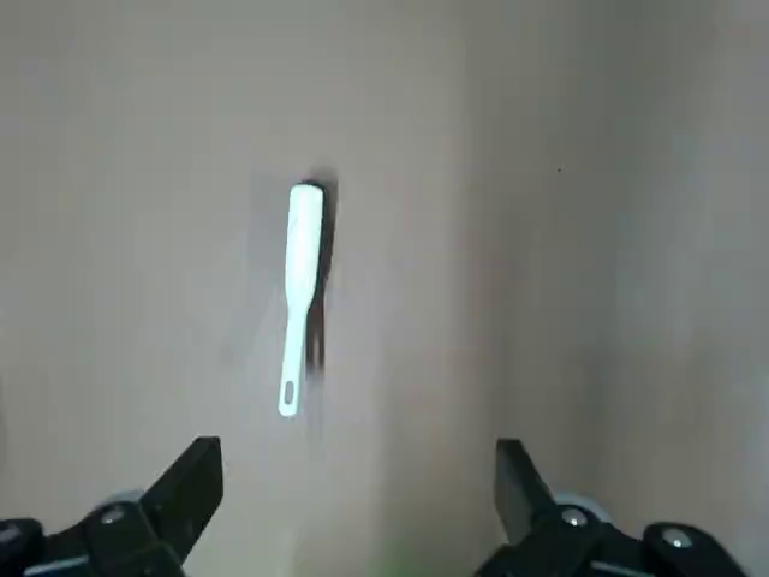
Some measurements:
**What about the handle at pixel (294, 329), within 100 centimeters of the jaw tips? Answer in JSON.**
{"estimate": true}

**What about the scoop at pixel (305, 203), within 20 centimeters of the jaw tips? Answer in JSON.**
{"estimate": false}

